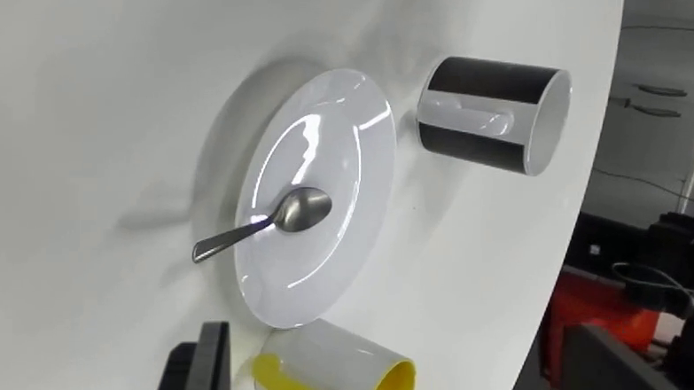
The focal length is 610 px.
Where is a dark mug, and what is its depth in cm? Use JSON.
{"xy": [494, 116], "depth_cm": 47.8}
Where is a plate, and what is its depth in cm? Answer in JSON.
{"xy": [331, 246], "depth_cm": 48.5}
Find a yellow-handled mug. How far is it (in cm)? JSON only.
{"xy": [339, 384], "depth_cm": 42.4}
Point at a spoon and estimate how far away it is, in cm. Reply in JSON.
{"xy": [298, 213], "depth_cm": 42.1}
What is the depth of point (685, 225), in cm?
206.3
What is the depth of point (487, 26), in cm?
57.8
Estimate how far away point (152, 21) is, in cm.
29.4
